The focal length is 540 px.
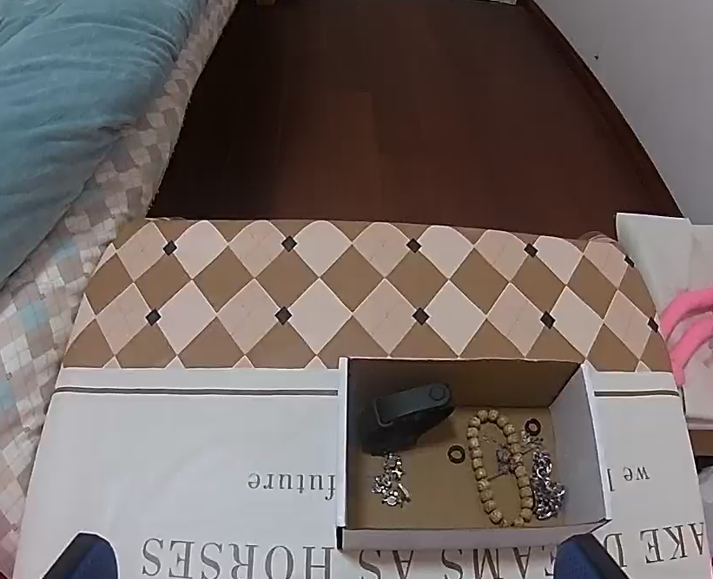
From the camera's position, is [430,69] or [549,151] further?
[430,69]

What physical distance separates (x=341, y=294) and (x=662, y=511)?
340 millimetres

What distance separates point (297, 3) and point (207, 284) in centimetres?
189.3

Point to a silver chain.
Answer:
(546, 479)

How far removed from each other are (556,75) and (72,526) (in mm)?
1869

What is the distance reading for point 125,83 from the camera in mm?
540

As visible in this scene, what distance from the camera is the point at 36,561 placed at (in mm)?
319

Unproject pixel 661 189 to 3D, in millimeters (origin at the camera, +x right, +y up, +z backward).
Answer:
(791, 291, -1220)

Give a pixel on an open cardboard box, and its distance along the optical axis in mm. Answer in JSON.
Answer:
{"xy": [459, 537], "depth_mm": 303}

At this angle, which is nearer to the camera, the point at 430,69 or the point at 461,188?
the point at 461,188

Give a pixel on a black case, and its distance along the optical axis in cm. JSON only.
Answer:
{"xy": [412, 414], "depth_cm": 35.7}

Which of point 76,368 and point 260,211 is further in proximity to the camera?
point 260,211

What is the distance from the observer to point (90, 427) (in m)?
0.393

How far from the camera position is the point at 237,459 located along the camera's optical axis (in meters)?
0.382

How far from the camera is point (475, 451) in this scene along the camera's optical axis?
0.384 m

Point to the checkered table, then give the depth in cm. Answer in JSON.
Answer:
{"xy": [329, 279], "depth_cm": 49.0}

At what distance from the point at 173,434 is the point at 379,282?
22.7 centimetres

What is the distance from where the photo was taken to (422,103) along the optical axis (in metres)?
1.487

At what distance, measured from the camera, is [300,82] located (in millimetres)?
1540

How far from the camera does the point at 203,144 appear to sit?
1.346m

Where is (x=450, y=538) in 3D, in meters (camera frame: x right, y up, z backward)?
(0.062, -0.157, -0.310)

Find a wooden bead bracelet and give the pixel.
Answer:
(494, 470)
